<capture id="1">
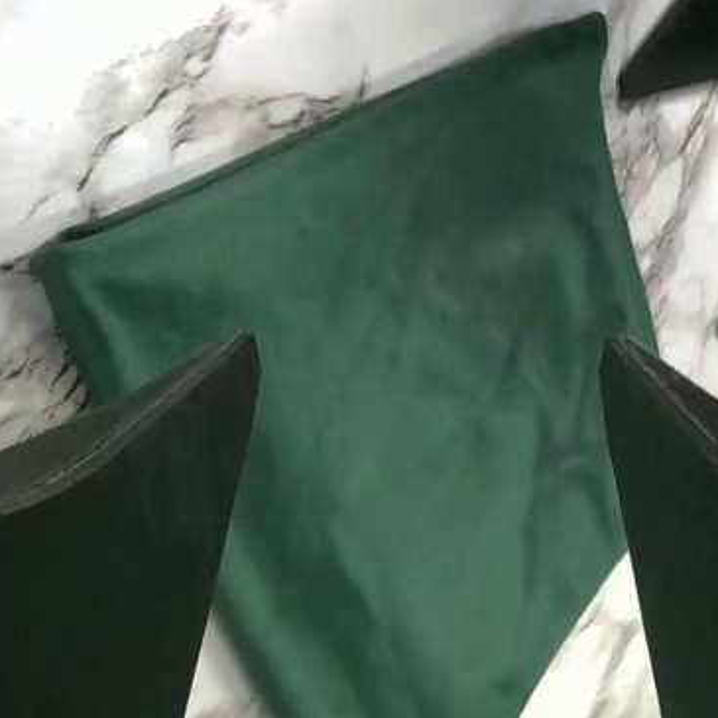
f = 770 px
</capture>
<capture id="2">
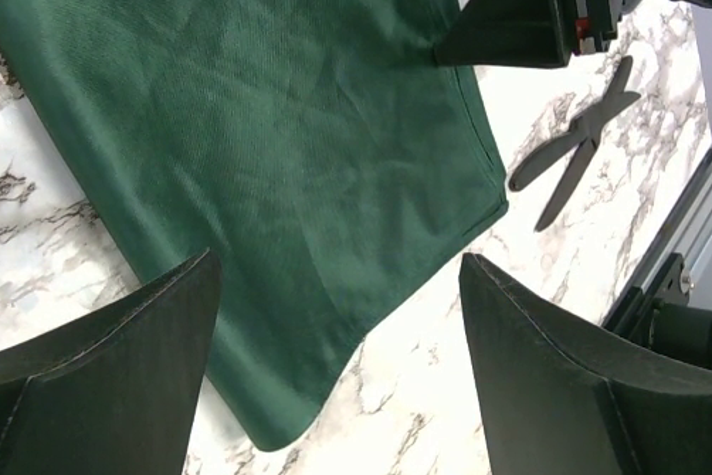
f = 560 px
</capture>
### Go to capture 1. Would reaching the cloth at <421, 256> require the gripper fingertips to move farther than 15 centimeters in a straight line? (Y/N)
N

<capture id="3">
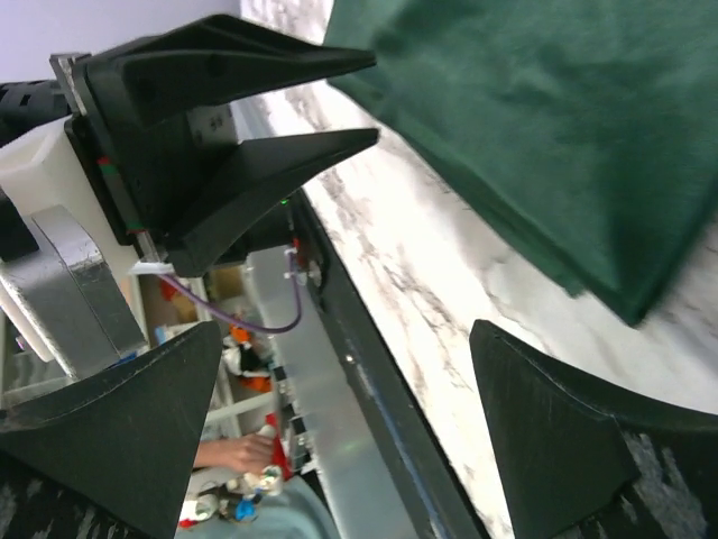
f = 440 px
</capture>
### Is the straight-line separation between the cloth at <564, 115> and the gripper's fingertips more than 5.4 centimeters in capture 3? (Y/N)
Y

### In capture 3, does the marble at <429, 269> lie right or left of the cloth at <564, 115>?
left

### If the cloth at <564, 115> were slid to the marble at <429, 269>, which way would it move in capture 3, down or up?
down

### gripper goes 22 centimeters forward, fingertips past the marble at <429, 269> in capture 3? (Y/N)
Y

